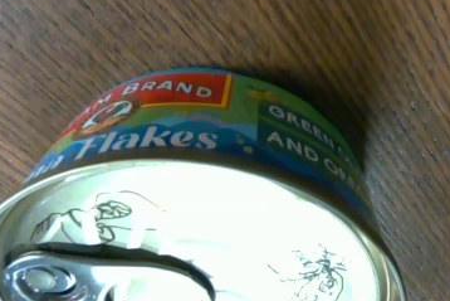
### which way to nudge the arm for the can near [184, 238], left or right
left

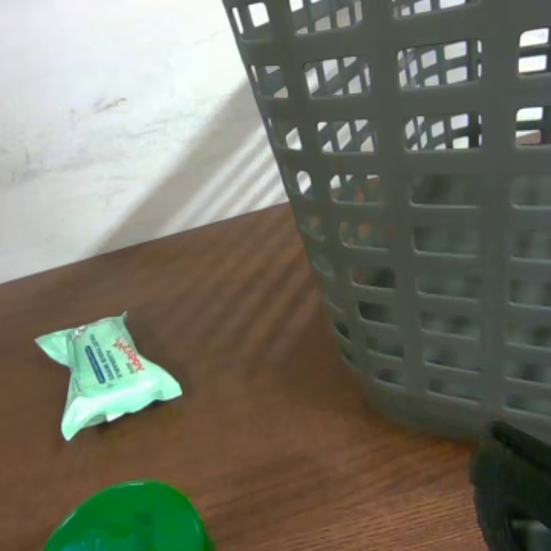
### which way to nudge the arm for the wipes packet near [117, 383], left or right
left

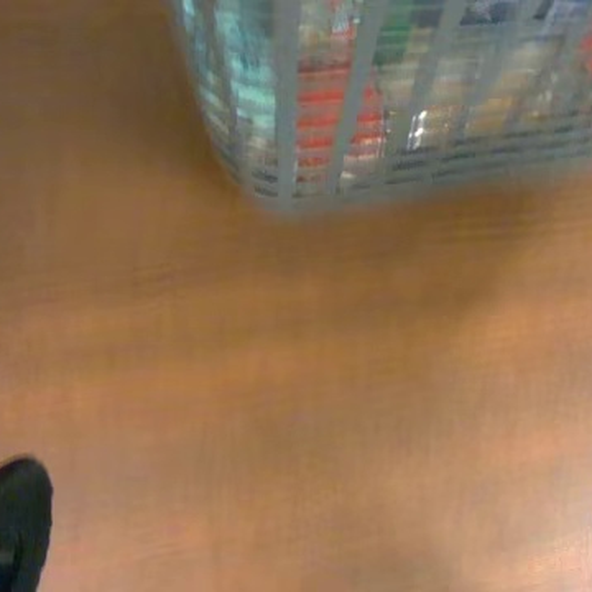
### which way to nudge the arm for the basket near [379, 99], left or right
right

